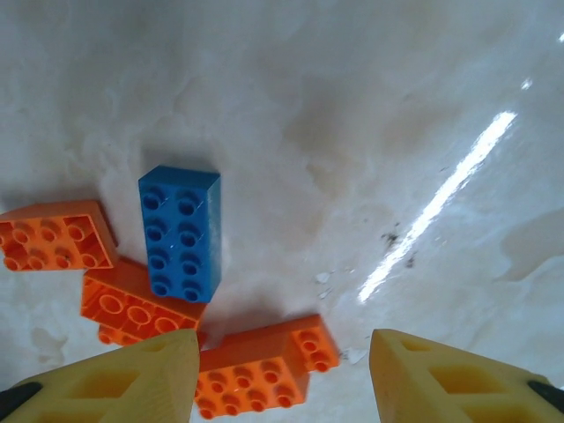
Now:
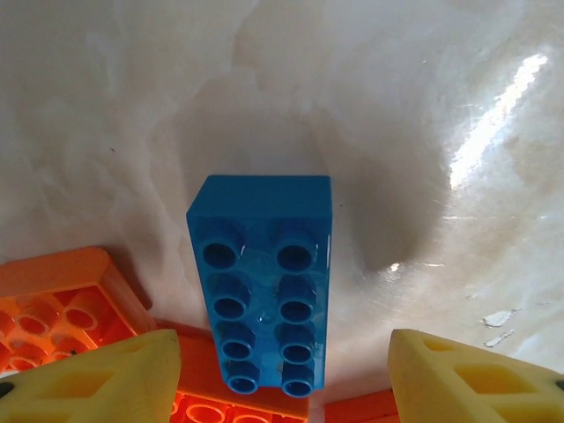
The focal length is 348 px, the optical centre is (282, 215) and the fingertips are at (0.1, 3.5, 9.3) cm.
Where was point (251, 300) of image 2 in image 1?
[166, 233]
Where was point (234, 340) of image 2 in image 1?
[156, 256]
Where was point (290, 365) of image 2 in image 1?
[187, 278]
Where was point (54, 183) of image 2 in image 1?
[74, 159]
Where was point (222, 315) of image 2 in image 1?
[150, 238]
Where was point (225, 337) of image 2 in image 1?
[151, 254]
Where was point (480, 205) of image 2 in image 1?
[300, 201]
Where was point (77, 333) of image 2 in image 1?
[71, 244]
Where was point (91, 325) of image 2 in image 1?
[80, 238]
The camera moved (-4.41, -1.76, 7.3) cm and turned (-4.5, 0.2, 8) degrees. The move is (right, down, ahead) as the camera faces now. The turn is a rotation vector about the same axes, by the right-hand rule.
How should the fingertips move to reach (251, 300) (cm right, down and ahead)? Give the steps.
Match in image 1: (166, 233)
Lens distortion: small
Without the rotation = (166, 233) rotated by (4.5, -0.2, -8) degrees = (167, 222)
Parallax in x = 167 − 251 = -84 px
Pixels from centre = 167 − 282 = -115 px
Depth = (focal length × move right − pixels from centre × move ahead) ÷ parallax = (348 × (-4.41) − (-115) × 7.3) ÷ (-84) = (-1534.68 − (-839.5)) ÷ (-84) = -695.18 ÷ (-84) = 8.3 cm
Right of the camera = (x − centre x) × depth ÷ focal length = (251 − 282) × 8.3 ÷ 348 = -0.7 cm
Down from the camera = (y − centre y) × depth ÷ focal length = (300 − 215) × 8.3 ÷ 348 = 2.0 cm
From the fingertips = (right, down, depth) − fingertips = (-0.7, 2.0, 8.3) − (0.1, 3.5, 9.3) = (-0.8, -1.5, -1.0) cm
Would the fingertips close on that exact spot? no
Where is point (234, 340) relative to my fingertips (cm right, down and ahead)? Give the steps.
Match in image 1: (156, 256)
Lens distortion: small
Without the rotation = (156, 256) rotated by (4.5, -0.2, -8) degrees = (161, 246)
Parallax in y = 246 − 340 = -94 px
Pixels from centre = 246 − 215 = 31 px
Depth = (focal length × move down − pixels from centre × move ahead) ÷ parallax = (348 × (-1.76) − 31 × 7.3) ÷ (-94) = (-612.48 − 226.3) ÷ (-94) = -838.78 ÷ (-94) = 8.9 cm
Right of the camera = (x − centre x) × depth ÷ focal length = (234 − 282) × 8.9 ÷ 348 = -1.2 cm
Down from the camera = (y − centre y) × depth ÷ focal length = (340 − 215) × 8.9 ÷ 348 = 3.2 cm
From the fingertips = (right, down, depth) − fingertips = (-1.2, 3.2, 8.9) − (0.1, 3.5, 9.3) = (-1.3, -0.3, -0.4) cm
Would the fingertips close on that exact spot? yes
